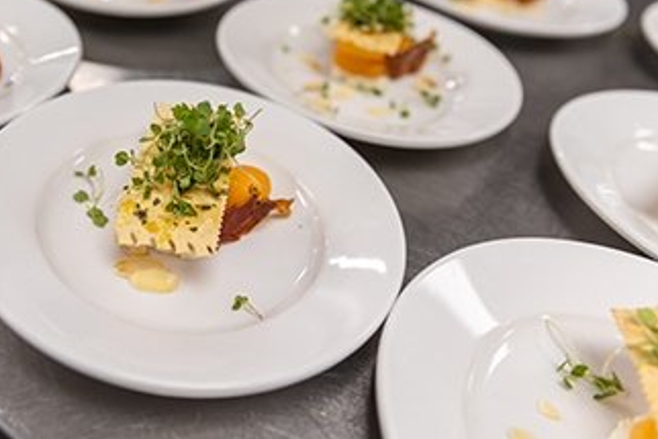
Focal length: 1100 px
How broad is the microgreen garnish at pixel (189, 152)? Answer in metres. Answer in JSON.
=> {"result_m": 0.077}
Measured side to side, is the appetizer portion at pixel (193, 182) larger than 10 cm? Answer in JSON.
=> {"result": false}
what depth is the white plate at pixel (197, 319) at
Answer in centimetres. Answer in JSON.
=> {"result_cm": 60.5}
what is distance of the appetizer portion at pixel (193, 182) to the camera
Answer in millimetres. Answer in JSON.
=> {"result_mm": 645}
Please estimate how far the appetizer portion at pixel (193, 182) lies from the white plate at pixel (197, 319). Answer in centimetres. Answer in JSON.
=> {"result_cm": 8.3}
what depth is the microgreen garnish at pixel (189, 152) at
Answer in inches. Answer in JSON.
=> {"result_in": 25.4}
